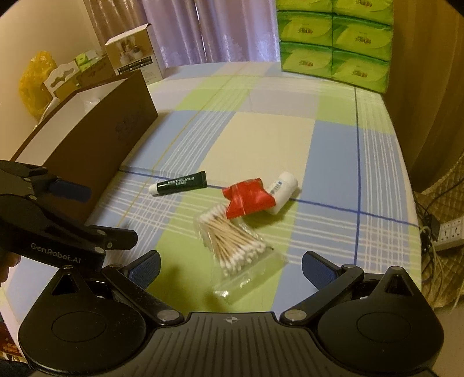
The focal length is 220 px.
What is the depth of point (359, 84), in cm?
37.5
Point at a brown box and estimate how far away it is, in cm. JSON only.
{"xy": [84, 148], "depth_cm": 26.6}
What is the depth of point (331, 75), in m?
0.40
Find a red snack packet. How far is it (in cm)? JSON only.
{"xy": [248, 197], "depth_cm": 22.6}
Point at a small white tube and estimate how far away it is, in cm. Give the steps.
Location: (286, 185)
Endpoints: (270, 185), (288, 200)
Apparent span = √((288 - 270)² + (200 - 185)²) = 23 px
True span ≈ 2.6 cm
Distance from the camera = focal length · true span / apparent span = 220 · 2.6 / 23 = 24.9 cm
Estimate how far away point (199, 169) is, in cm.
31.0
